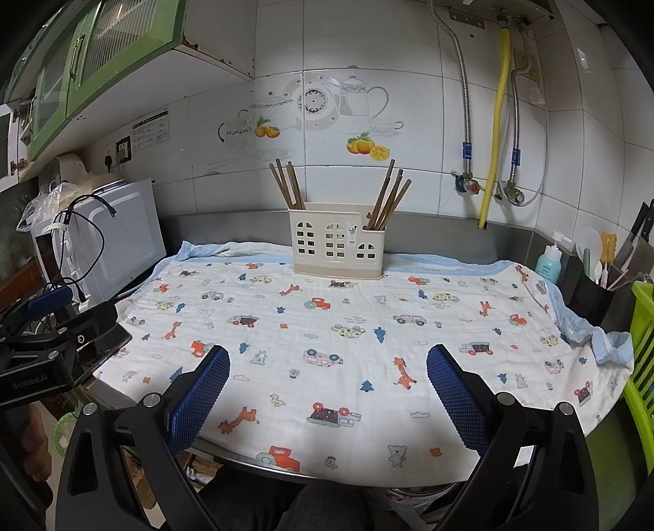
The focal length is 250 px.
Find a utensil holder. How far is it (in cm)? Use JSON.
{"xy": [332, 244], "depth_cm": 50.0}
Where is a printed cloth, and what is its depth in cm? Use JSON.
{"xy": [328, 391], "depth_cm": 28.4}
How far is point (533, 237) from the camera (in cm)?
51.7
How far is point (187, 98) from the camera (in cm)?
48.5
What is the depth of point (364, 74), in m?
0.43
